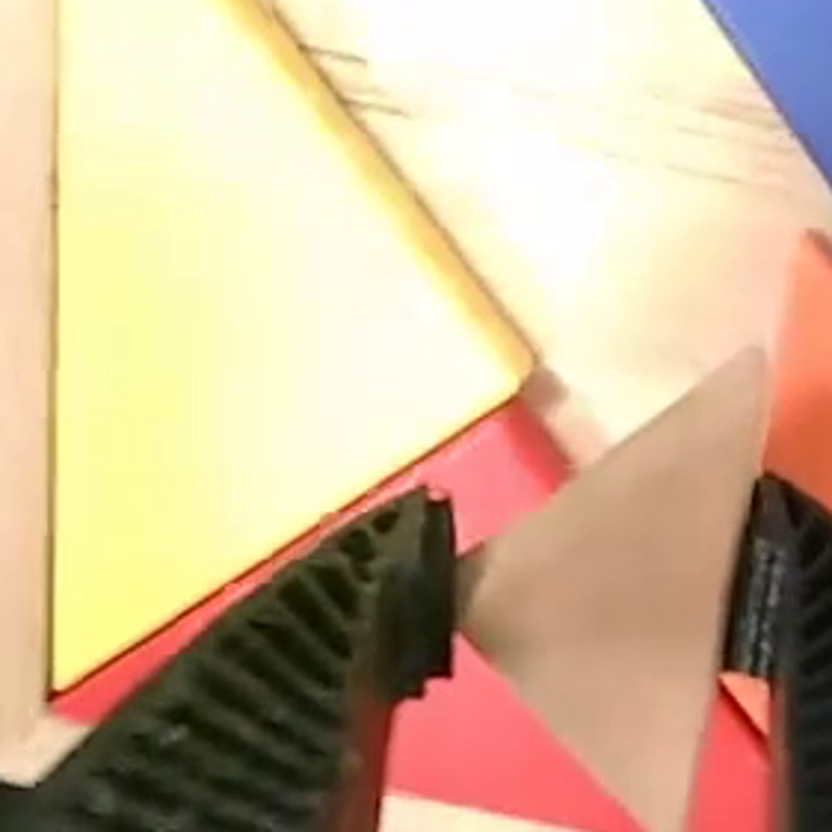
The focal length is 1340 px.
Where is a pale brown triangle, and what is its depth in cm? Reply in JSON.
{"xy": [632, 578], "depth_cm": 11.8}
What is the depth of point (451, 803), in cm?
16.2
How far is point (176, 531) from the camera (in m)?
0.156
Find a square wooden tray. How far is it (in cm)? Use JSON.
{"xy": [4, 256], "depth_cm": 14.8}
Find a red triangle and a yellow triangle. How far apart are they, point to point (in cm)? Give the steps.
Red triangle: pixel (516, 741), depth ≈ 15.8 cm
Yellow triangle: pixel (223, 285), depth ≈ 14.5 cm
Difference in the image plane ≈ 6.1 cm
Depth difference = 15.8 − 14.5 = 1.3 cm
Total distance = √(difference in the image plane² + depth difference²) = √(6.1² + 1.3²) = 6.2 cm
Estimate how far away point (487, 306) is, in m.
0.143
